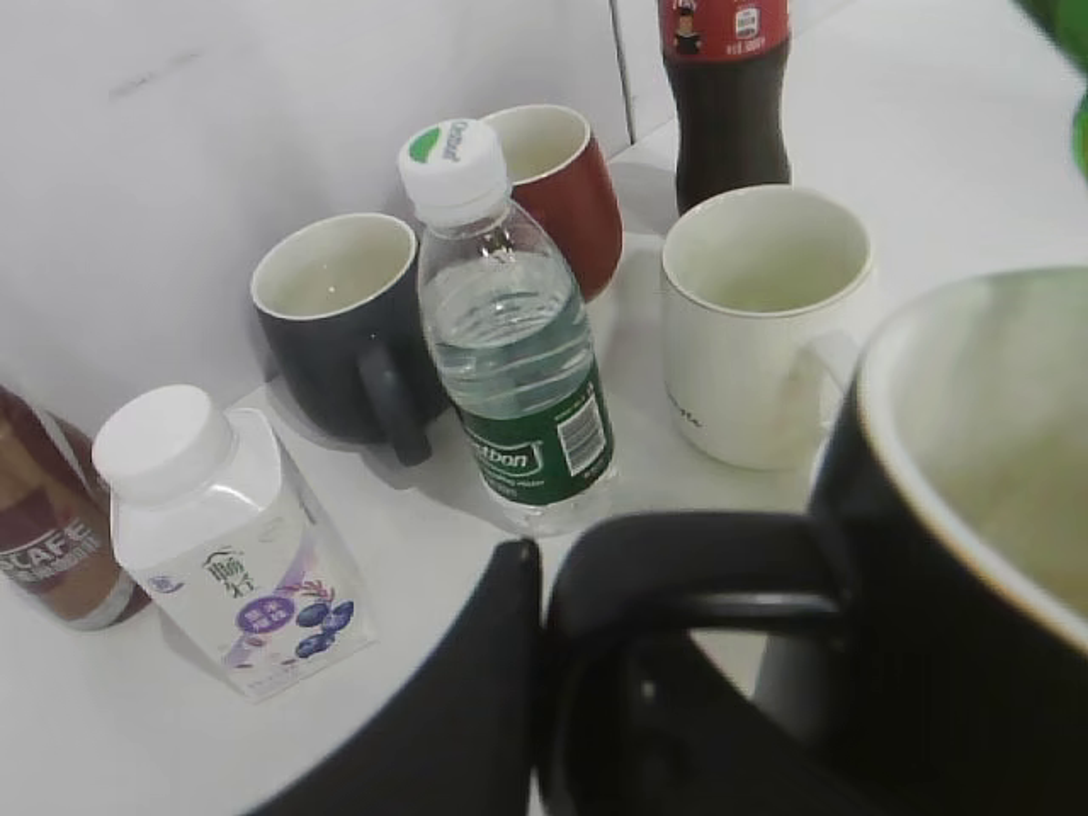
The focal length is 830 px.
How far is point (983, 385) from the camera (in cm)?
10.9
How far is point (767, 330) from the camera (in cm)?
30.3
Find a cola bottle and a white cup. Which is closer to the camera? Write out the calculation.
Cola bottle: pixel (723, 46), depth: about 38.3 cm
White cup: pixel (760, 332), depth: about 30.5 cm
Comparison: 30.5 < 38.3
Closer to the camera: white cup
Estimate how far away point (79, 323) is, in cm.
39.2
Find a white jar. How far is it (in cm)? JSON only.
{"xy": [221, 536], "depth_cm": 27.0}
